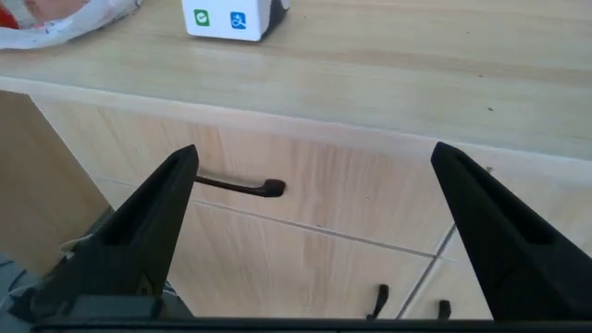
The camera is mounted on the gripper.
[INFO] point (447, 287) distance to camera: 33.1 centimetres.
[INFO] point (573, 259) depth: 7.0 centimetres.
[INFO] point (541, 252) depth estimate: 7.2 centimetres.
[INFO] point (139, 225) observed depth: 8.3 centimetres.
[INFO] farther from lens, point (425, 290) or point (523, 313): Point (425, 290).
